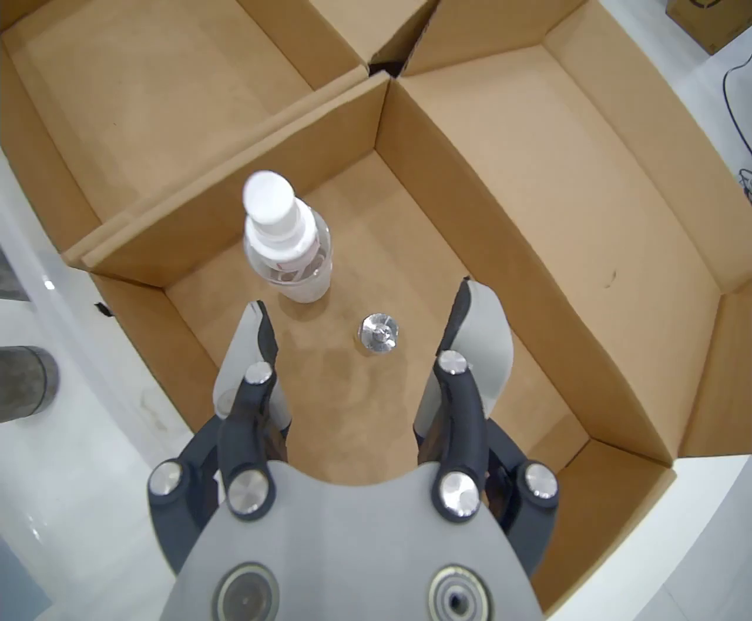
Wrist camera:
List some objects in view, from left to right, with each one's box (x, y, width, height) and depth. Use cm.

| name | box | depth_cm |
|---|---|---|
| cardboard box | [0, 0, 435, 265] | 21.5 |
| cardboard box | [81, 0, 671, 613] | 19.3 |
| small silver metal object | [148, 460, 34, 36] | 6.8 |
| small silver metal object | [227, 469, 42, 46] | 5.5 |
| clear plastic pump bottle | [243, 171, 90, 132] | 10.0 |
| small silver metal object | [358, 313, 41, 40] | 16.9 |
| small silver metal object | [439, 471, 42, 47] | 5.5 |

